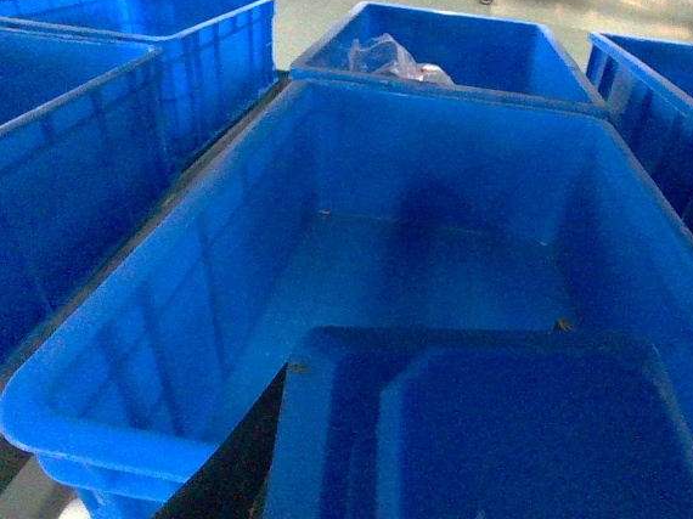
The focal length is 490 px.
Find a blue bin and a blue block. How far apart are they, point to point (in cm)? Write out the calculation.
Blue bin: at (523, 78), depth ≈ 90.9 cm
Blue block: at (287, 263), depth ≈ 50.4 cm
Difference across the image ≈ 47.4 cm
Depth difference = 90.9 - 50.4 = 40.5 cm
Total distance = √(difference across the image² + depth difference²) = √(47.4² + 40.5²) = 62.3 cm
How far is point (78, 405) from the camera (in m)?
0.20
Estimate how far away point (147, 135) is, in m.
0.55
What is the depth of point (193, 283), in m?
0.29
